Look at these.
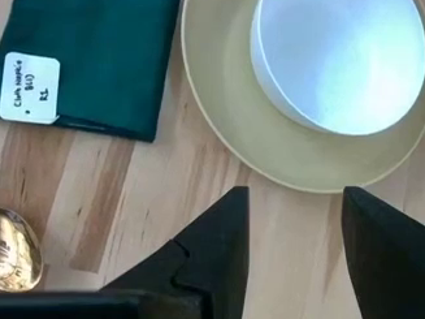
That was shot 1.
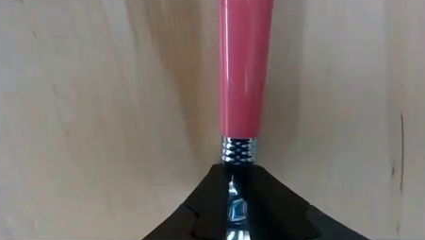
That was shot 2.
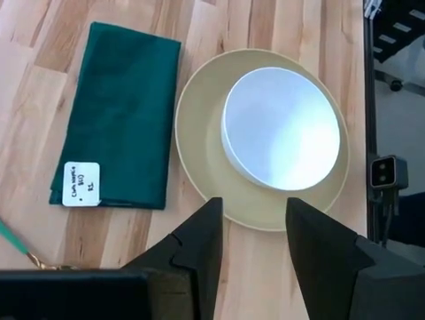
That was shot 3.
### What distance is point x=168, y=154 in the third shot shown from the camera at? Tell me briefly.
365 mm.

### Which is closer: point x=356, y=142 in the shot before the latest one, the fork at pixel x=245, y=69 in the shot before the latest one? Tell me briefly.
The fork at pixel x=245, y=69 in the shot before the latest one is in front.

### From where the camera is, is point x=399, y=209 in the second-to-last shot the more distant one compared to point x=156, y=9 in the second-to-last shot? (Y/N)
Y

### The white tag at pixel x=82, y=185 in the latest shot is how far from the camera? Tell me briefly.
Around 323 mm.

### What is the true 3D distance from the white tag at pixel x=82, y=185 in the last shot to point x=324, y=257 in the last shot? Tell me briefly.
It's about 304 mm.

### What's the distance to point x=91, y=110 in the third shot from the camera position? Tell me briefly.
Roughly 353 mm.

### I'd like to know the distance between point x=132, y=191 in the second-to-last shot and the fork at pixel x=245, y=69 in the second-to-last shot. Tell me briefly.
They're about 58 mm apart.

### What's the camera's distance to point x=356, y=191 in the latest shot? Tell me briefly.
About 430 mm from the camera.

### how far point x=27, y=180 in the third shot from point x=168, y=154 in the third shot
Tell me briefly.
Somewhere around 154 mm.

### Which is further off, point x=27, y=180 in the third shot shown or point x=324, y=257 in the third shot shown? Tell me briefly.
Probably point x=27, y=180 in the third shot shown.

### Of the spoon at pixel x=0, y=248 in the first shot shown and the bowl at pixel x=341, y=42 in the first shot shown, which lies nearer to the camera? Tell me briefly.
The spoon is nearer the lens.

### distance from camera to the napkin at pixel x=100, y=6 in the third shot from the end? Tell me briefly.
336 mm from the camera.

